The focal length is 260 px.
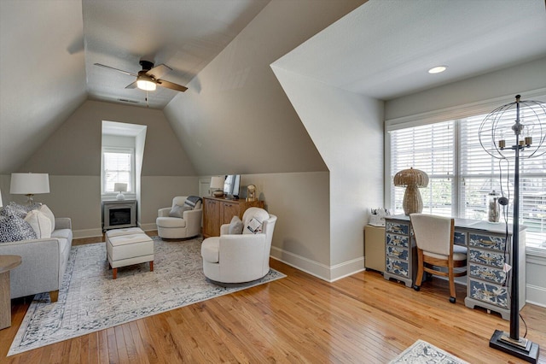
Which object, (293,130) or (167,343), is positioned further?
(293,130)

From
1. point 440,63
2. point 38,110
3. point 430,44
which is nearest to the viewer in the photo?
point 430,44

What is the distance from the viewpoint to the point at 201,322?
2.52 metres

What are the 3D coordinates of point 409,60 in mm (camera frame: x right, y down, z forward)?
(1465, -1308, 2803)

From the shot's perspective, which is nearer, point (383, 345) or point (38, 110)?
point (383, 345)

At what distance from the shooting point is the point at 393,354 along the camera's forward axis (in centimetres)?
207

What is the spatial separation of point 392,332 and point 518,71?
125 inches

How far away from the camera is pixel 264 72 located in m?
3.08

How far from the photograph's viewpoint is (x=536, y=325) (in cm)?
247

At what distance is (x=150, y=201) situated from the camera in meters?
7.00

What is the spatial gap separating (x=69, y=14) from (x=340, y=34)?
7.90 ft

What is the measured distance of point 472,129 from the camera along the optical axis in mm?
3320

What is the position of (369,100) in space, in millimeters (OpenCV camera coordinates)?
(1522, -1281, 4094)

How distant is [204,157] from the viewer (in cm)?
631

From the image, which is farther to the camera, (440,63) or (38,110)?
(38,110)

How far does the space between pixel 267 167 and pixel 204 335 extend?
111 inches

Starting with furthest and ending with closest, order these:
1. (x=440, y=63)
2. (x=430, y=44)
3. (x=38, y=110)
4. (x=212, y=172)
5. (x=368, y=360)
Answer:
1. (x=212, y=172)
2. (x=38, y=110)
3. (x=440, y=63)
4. (x=430, y=44)
5. (x=368, y=360)

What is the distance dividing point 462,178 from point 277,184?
2631 millimetres

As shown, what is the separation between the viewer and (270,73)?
3.02m

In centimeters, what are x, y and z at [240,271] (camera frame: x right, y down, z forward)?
(-41, 112, 327)

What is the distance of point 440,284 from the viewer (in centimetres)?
342

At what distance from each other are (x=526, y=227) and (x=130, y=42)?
4893 mm

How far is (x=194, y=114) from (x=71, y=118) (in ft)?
8.34
